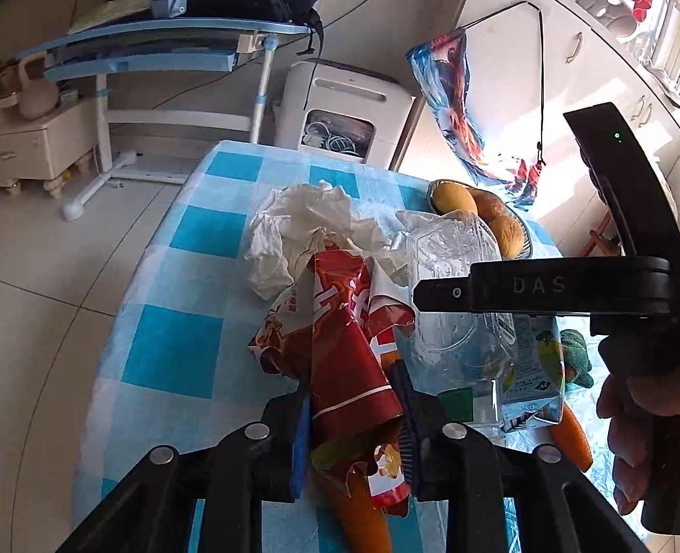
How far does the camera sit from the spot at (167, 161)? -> 1062 millimeters.
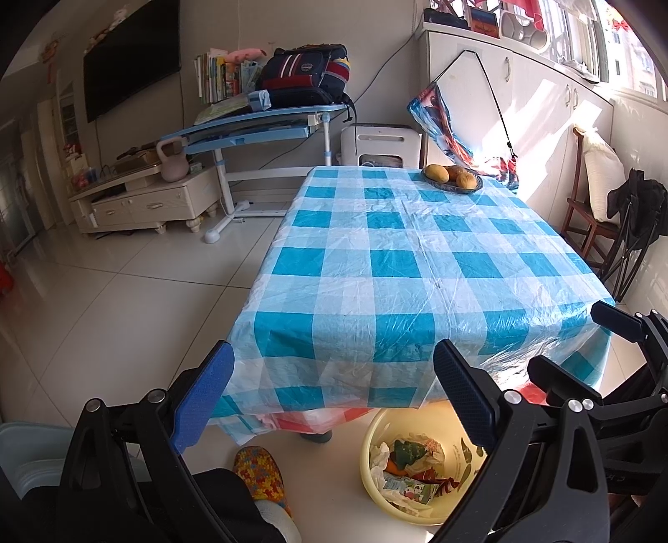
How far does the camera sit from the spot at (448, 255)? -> 302 millimeters.
